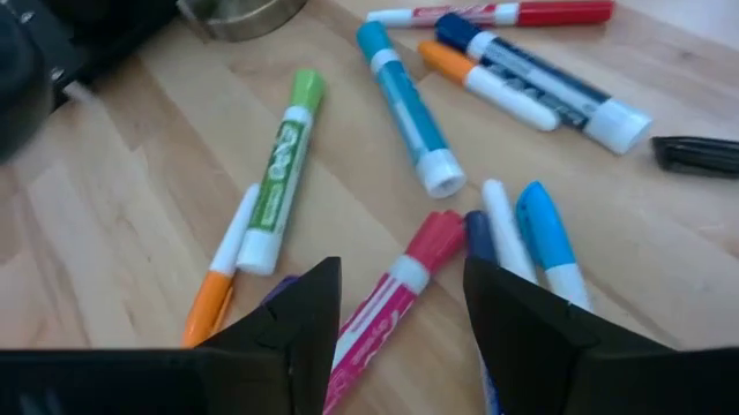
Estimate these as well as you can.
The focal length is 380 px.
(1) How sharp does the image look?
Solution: The image is rather soft and slightly blurry, so fine details are hard to make out.
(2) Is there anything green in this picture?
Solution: Yes, there is a marker with a green cap and a green label.
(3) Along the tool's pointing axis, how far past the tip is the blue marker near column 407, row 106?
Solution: 9.7 centimeters
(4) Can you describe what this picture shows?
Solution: Markers in various colors are scattered over a light wooden surface, with two dark gripper fingers reaching in from the bottom and part of a round metal object at the top.
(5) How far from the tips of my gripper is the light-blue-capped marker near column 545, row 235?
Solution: 7.3 centimeters
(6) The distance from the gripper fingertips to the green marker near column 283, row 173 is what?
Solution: 10.4 centimeters
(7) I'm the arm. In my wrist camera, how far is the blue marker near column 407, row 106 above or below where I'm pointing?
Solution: 4.1 centimeters up
